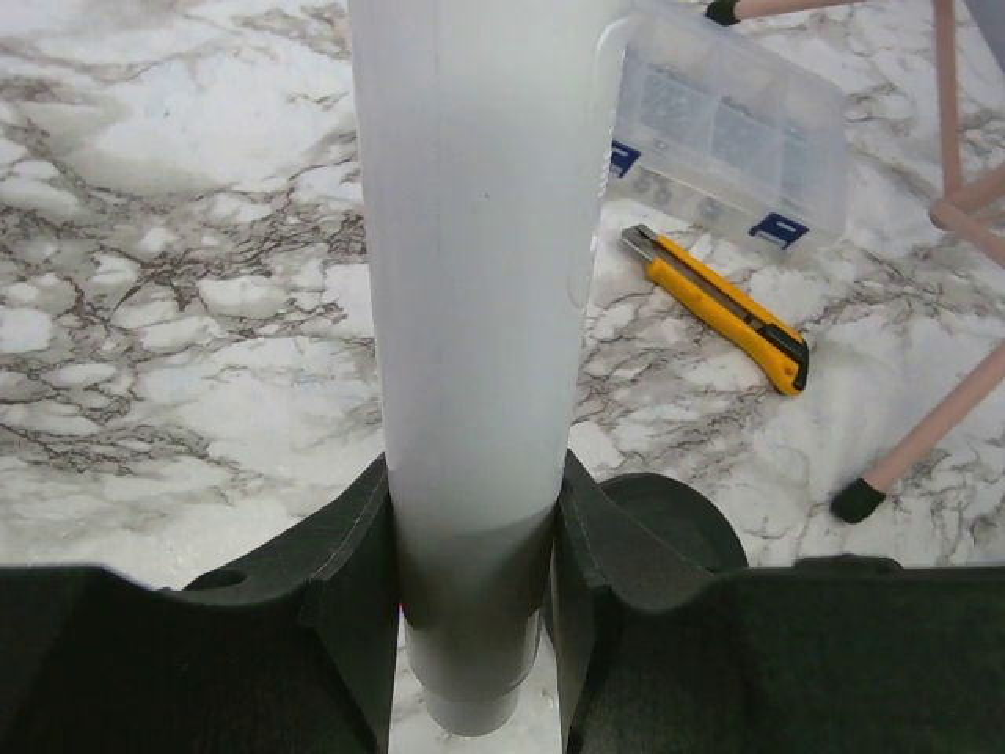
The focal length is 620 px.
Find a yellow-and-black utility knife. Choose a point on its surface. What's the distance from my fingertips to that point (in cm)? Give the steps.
Where the fingertips would meet: pixel (479, 462), depth: about 14.9 cm
Yellow-and-black utility knife: pixel (713, 299), depth: about 37.3 cm
Ahead = object depth - fingertip depth = 37.3 - 14.9 = 22.4 cm
Right of the fingertips: about 13.2 cm
Down from the fingertips: about -7.1 cm
Distance = sqrt(ahead^2 + right^2 + down^2) = sqrt(22.4^2 + 13.2^2 + (-7.1)^2) = 27.0 cm
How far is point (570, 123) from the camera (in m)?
0.07
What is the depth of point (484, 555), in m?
0.11
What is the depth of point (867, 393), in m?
0.41
